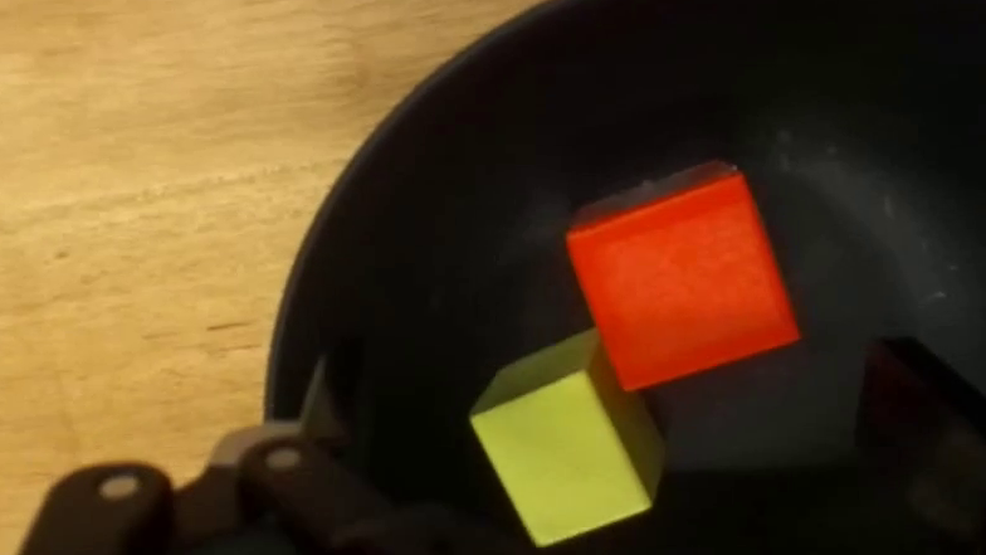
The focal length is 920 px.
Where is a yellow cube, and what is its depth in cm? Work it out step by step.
Position in the image: (571, 442)
Edges: (529, 356), (612, 522)
Size in pixels = sqrt((612 - 529)^2 + (522 - 356)^2) = 186 px
Physical size: about 3.9 cm
Depth = focal length * physical size / size in pixels = 920 * 3.9 / 186 = 19.3 cm
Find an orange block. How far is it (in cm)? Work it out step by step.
Position in the image: (672, 257)
Edges: (590, 308), (770, 246)
Size in pixels = sqrt((770 - 590)^2 + (308 - 246)^2) = 190 px
Physical size: about 3.7 cm
Depth = focal length * physical size / size in pixels = 920 * 3.7 / 190 = 17.9 cm
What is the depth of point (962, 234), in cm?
18.8
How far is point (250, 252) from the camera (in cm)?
23.1
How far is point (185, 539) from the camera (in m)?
0.110
